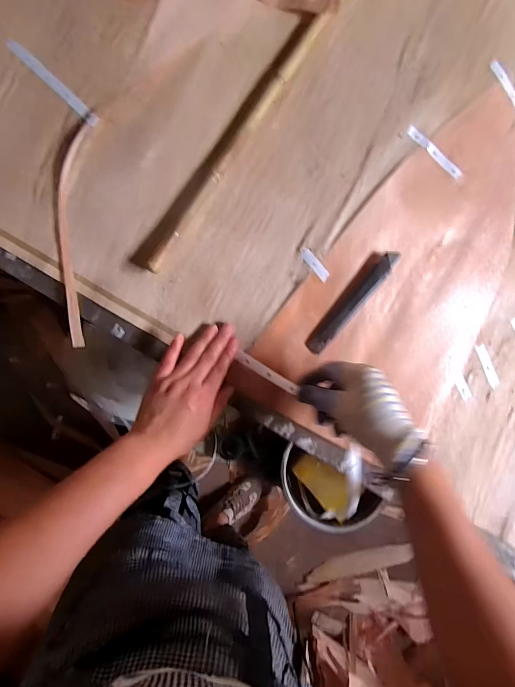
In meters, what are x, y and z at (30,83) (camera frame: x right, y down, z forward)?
(-0.269, -0.307, 0.440)

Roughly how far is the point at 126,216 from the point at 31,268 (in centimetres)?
13.0

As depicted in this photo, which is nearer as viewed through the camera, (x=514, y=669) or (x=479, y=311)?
(x=514, y=669)

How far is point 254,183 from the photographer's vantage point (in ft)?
1.48

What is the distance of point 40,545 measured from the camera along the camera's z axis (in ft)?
0.97

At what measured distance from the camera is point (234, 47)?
1.551 ft

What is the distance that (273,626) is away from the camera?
0.49 meters

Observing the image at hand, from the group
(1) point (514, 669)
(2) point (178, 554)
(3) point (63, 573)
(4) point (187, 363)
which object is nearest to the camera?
(1) point (514, 669)

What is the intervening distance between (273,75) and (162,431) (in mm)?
448

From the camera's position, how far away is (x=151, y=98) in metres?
0.45

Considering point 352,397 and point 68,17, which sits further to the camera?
point 68,17

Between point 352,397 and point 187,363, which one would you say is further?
point 187,363

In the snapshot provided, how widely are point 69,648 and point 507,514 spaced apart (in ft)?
1.75

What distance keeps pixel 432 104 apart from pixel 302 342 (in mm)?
355

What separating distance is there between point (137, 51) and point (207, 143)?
139 mm

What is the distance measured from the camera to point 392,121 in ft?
1.55

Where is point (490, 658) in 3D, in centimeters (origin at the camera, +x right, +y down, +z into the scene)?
(16.7, 22.6, 25.6)

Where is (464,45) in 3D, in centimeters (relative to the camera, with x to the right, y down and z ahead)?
(27.7, -39.7, 49.1)

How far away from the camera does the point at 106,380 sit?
0.60 metres

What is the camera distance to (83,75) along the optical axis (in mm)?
451

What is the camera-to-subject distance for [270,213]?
17.88 inches

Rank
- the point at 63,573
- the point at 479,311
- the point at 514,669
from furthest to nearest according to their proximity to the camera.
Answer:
the point at 479,311 → the point at 63,573 → the point at 514,669

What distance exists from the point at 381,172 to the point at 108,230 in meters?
0.35
